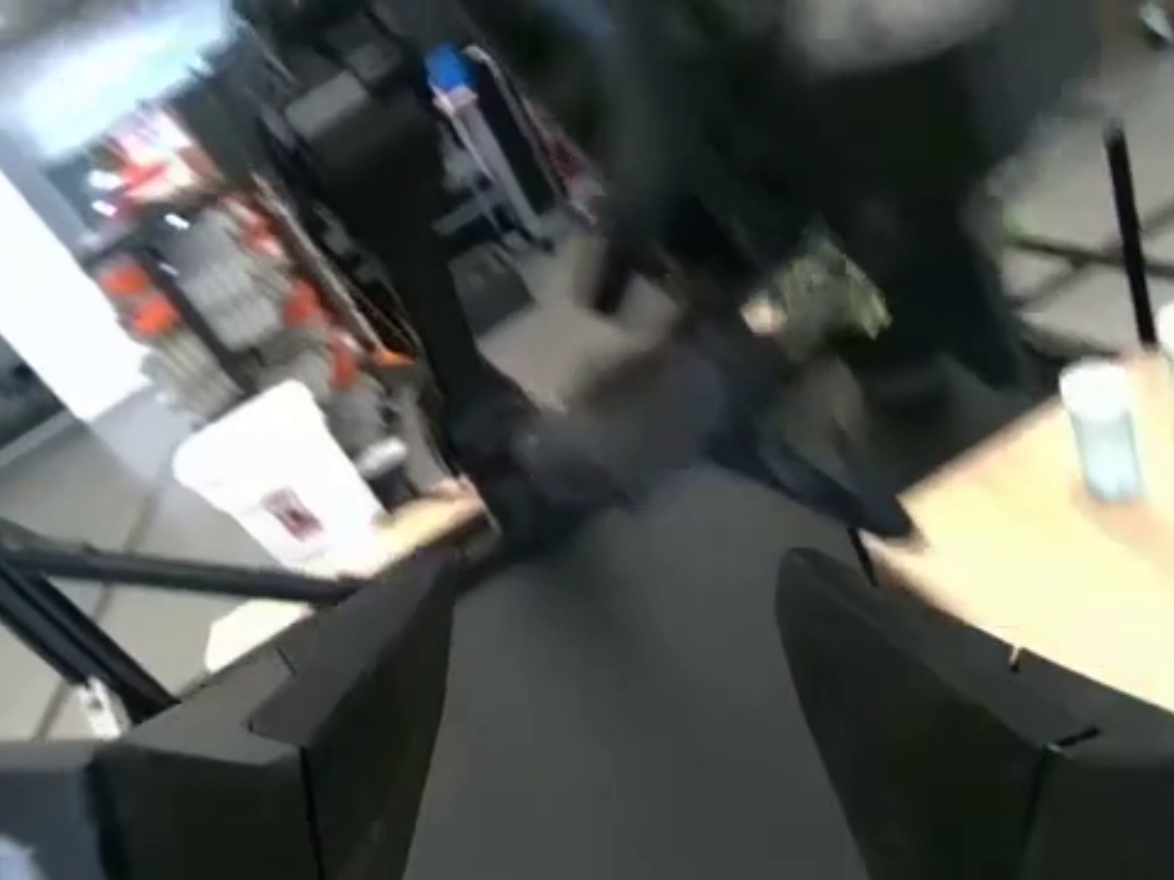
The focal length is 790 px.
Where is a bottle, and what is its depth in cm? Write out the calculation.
Position in the image: (1101, 419)
Opposite edges: (1087, 361), (1125, 503)
Size in the image = √((1125 - 1087)² + (503 - 361)²) = 147 px
True size ≈ 7.0 cm
Distance from the camera = focal length × true size / size in the image = 790 × 7.0 / 147 = 37.6 cm
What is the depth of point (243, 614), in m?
0.82
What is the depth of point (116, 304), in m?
2.42
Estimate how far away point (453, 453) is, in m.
0.65
